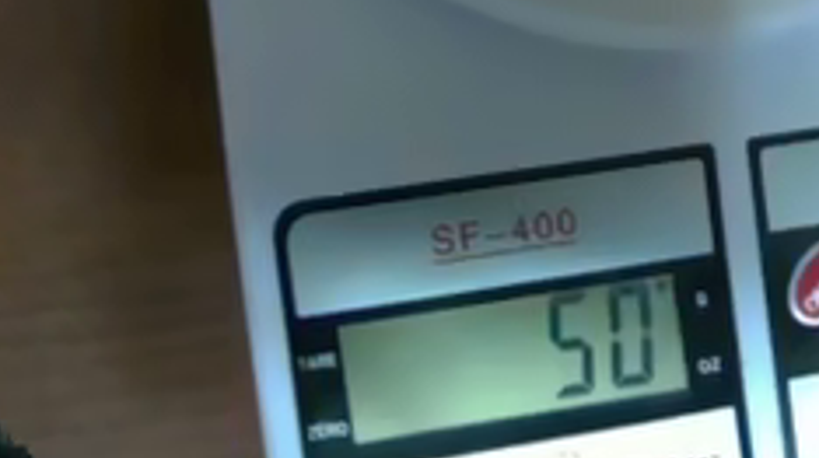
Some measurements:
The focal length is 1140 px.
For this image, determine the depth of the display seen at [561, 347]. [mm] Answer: around 174 millimeters
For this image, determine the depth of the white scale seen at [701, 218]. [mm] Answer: around 178 millimeters
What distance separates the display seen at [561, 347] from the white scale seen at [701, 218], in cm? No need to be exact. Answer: around 3 centimeters
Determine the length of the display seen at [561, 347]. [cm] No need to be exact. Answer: around 5 centimeters
